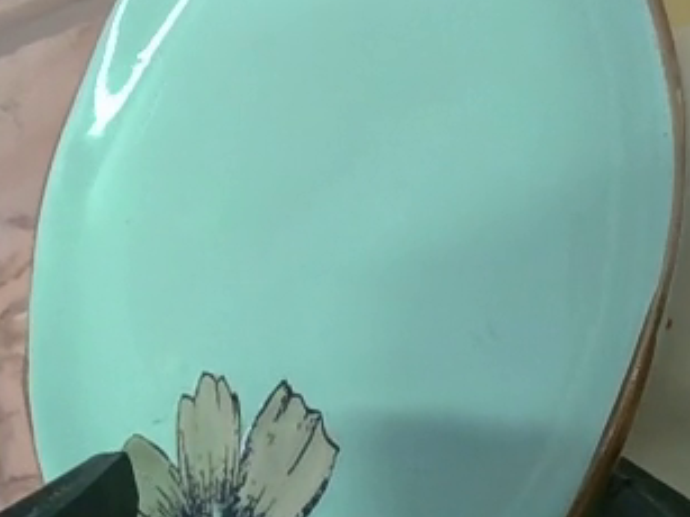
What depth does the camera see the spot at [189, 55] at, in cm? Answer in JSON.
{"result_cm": 22.6}
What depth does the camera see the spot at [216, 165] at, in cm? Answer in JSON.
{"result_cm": 22.4}
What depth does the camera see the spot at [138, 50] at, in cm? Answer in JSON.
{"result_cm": 23.6}
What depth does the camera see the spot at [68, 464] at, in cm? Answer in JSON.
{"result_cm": 23.6}
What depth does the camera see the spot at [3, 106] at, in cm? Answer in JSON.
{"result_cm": 39.6}
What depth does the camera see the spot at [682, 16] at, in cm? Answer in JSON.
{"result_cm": 18.5}
